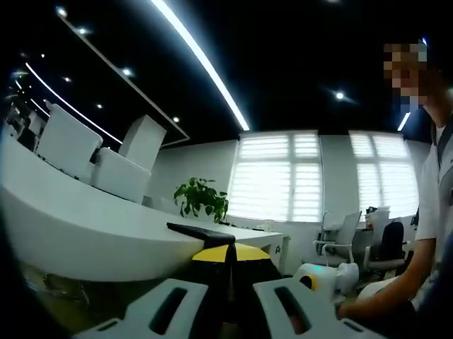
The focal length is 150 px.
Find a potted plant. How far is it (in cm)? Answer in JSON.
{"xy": [203, 199], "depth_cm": 101.8}
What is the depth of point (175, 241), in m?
0.075
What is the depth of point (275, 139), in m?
2.862
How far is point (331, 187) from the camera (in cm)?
201.7
